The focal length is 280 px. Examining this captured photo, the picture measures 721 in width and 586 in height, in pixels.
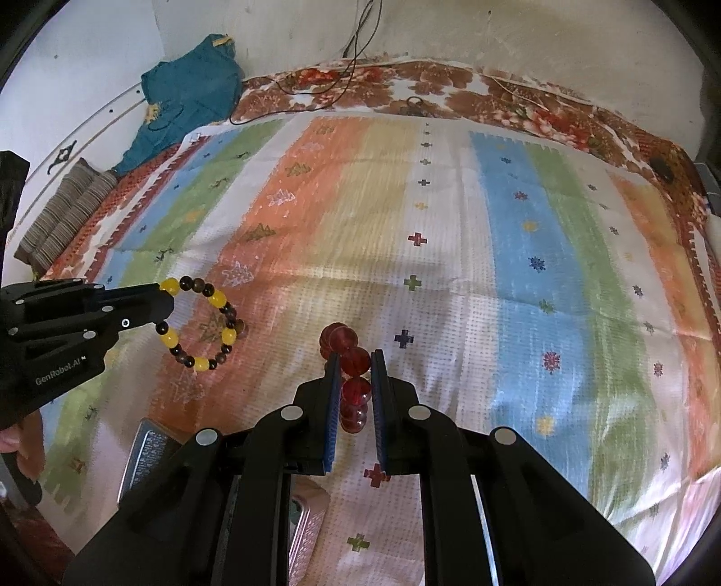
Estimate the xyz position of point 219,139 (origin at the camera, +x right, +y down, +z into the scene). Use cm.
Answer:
(-34.3, -38.0, 53.3)

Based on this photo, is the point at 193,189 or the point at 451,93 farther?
the point at 451,93

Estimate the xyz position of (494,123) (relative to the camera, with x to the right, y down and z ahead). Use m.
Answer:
(0.298, -0.383, 0.478)

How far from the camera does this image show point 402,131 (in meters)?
0.446

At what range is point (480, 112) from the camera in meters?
0.494

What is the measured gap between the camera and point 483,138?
43.2 centimetres

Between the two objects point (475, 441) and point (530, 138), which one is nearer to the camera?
point (475, 441)

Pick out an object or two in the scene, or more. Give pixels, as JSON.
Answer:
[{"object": "red bead bracelet", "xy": [354, 361]}]

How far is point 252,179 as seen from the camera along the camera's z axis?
394 millimetres

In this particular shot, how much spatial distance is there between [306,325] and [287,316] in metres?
0.023

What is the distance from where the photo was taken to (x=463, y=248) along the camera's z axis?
281 mm

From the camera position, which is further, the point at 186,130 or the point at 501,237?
the point at 186,130

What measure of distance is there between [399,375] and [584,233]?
0.331 meters

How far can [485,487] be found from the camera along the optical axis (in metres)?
0.057

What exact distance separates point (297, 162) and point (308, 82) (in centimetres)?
47.6

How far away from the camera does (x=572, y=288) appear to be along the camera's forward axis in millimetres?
245

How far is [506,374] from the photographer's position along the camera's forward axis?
207 millimetres

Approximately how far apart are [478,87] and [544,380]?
70.6 centimetres
